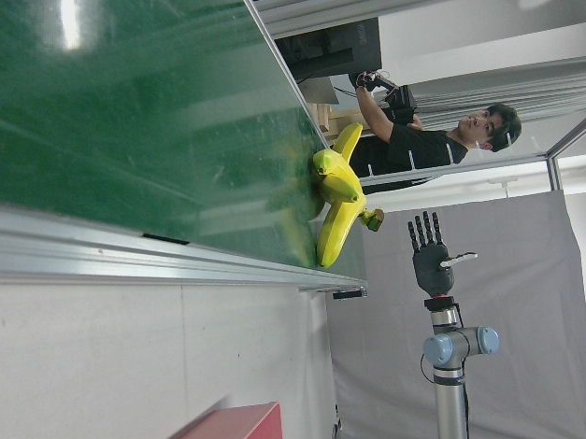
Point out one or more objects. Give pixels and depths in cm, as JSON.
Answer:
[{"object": "bananas", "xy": [336, 195], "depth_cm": 70.1}, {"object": "dark shirt", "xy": [416, 139], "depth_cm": 191.9}]

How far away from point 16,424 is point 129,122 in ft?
0.990

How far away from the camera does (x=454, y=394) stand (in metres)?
1.134

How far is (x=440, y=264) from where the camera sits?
1.300m

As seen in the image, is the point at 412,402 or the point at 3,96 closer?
the point at 3,96

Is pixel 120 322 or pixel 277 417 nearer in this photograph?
pixel 120 322

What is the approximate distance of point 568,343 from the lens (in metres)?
1.522

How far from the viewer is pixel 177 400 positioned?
0.595 metres

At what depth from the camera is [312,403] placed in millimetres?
1347

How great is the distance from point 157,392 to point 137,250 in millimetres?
424

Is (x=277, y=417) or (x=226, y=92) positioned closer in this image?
(x=226, y=92)

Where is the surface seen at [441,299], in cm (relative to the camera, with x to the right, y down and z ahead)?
(44.2, 23.7, 127.9)

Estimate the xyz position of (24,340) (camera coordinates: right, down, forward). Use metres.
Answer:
(-0.230, 0.104, 0.370)

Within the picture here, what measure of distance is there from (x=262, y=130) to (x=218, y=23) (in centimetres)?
11.1

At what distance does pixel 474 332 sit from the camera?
1.206 metres

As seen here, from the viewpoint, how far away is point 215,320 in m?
0.745

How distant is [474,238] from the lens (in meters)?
1.652

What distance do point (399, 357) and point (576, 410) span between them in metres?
0.616
